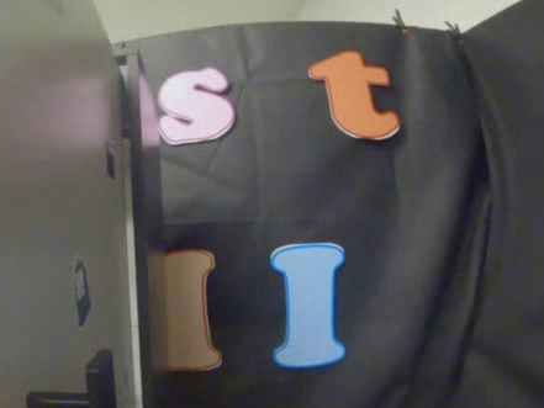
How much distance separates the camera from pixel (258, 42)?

913 millimetres

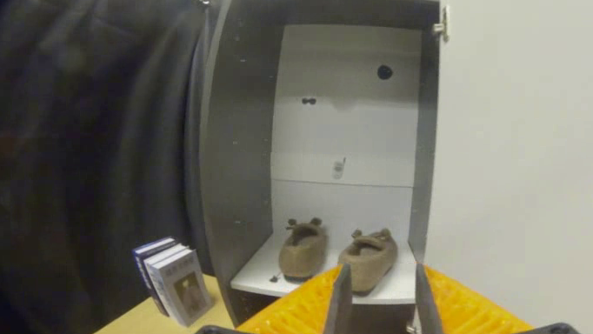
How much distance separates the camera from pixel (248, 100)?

544 millimetres

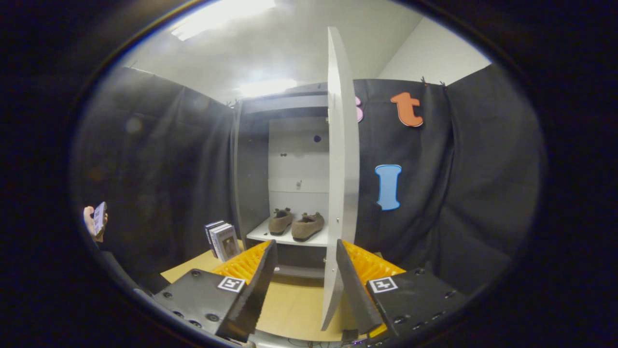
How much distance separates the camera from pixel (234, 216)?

1113 millimetres

